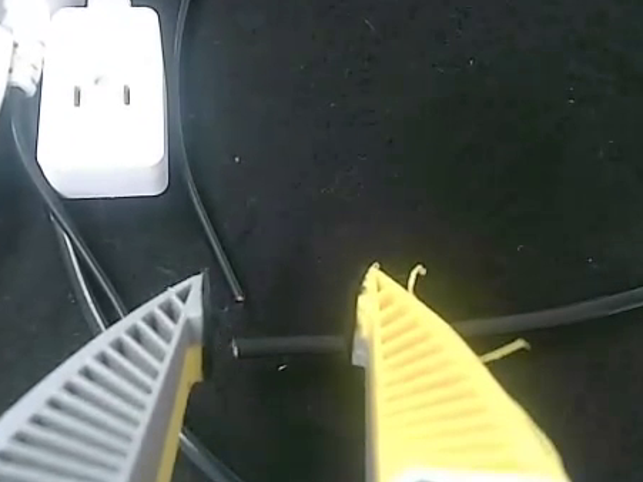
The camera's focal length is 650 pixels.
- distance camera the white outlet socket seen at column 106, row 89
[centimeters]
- approximately 15.9 centimeters
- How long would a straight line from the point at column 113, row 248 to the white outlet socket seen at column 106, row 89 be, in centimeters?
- approximately 4.2 centimeters
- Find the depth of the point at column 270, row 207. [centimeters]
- approximately 18.1 centimeters
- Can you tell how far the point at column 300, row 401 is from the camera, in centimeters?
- approximately 16.4 centimeters
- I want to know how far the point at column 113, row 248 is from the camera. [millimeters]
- approximately 170 millimeters
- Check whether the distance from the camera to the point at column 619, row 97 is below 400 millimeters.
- yes
